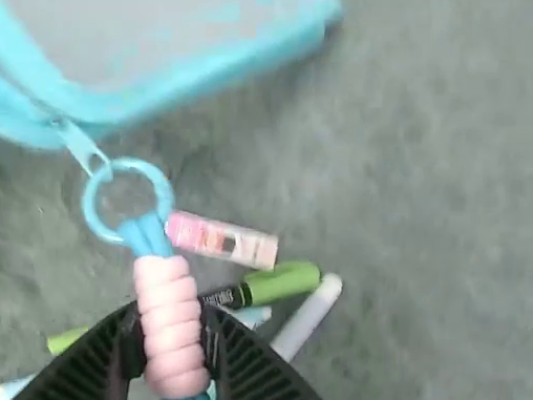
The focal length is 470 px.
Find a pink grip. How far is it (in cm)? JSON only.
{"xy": [177, 375], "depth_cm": 12.2}
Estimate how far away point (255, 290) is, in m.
0.239
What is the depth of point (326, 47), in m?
0.279
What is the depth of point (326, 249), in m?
0.262
